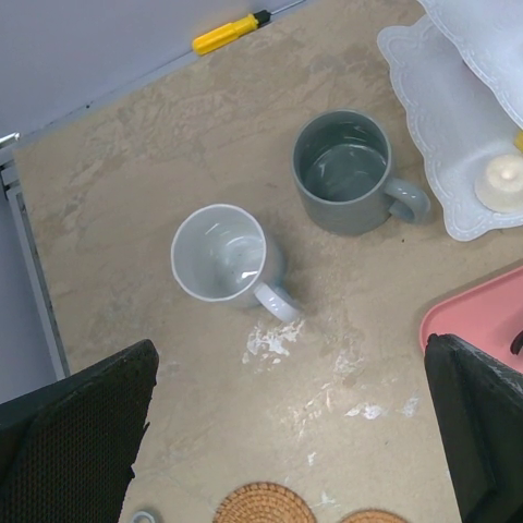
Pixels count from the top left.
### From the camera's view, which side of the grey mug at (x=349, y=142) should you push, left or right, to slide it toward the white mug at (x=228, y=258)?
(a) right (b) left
(a) right

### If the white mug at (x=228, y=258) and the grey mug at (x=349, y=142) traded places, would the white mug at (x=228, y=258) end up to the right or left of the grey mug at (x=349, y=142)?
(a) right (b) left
(a) right

